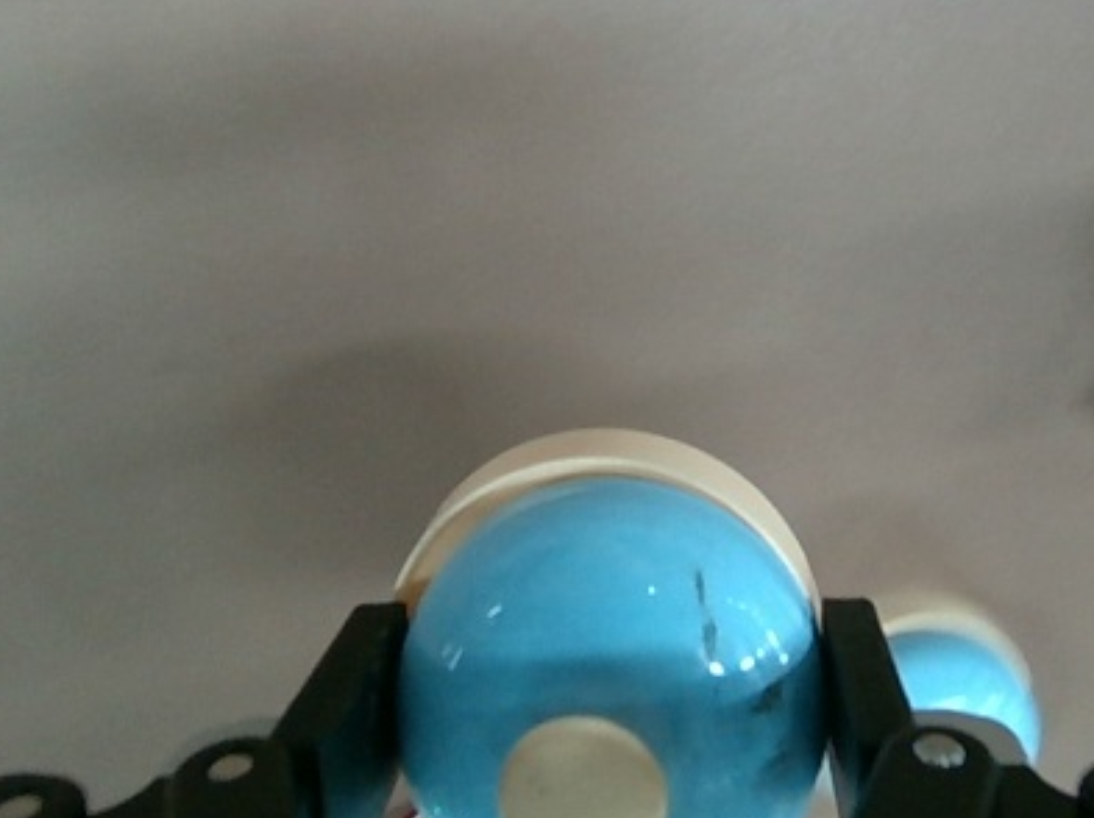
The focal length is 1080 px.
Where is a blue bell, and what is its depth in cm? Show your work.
Pixel: (605, 694)
Endpoints: (398, 677), (821, 670)
Span in pixels = sqrt((821 - 398)**2 + (677 - 670)**2) = 423 px
Actual span ~ 5.4 cm
Distance = focal length * actual span / span in pixels = 1080 * 5.4 / 423 = 13.8 cm
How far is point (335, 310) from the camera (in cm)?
26.7
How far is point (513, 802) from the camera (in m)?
0.123
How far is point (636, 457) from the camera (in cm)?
15.1
